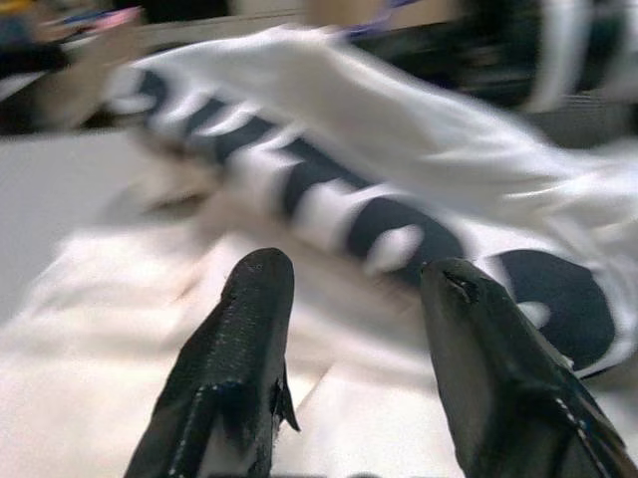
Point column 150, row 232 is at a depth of 355 mm.
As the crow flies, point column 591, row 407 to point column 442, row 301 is 32 mm.
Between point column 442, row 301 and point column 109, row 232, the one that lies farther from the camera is point column 109, row 232.
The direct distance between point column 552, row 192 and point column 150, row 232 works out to 309 mm.
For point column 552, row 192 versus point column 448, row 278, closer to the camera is point column 448, row 278.
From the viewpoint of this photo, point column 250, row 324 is 66 mm away.
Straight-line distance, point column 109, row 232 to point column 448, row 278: 354 mm.
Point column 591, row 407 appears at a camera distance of 61 mm.
